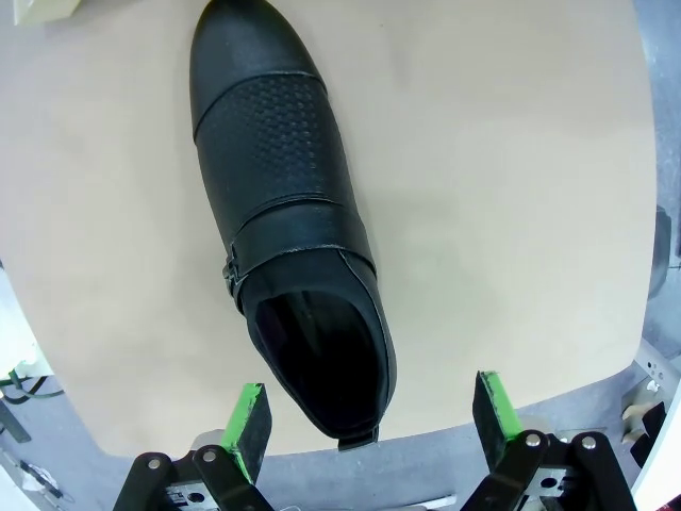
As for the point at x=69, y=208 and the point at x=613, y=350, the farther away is the point at x=613, y=350.
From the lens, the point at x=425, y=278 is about 0.272 m away.
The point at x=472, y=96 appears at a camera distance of 0.227 m.
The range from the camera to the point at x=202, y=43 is 0.183 m.
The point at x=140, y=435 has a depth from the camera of 0.336 m.
